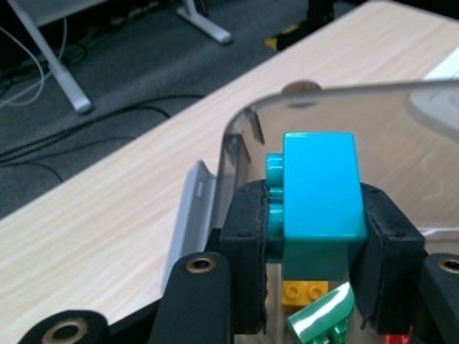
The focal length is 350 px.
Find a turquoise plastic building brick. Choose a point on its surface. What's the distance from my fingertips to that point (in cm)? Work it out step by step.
Where the fingertips would meet: at (306, 217), depth ≈ 11.4 cm
Turquoise plastic building brick: at (315, 222), depth ≈ 8.8 cm
Forward = object depth - fingertip depth = 8.8 - 11.4 = -2.6 cm
Right of the fingertips ≈ 0.0 cm
Down from the fingertips ≈ 0.0 cm
Distance = sqrt(forward^2 + right^2 + down^2) = sqrt((-2.6)^2 + 0.0^2 + 0.0^2) = 2.6 cm
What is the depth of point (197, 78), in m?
1.58
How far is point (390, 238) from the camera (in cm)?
7.5
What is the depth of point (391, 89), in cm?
20.3
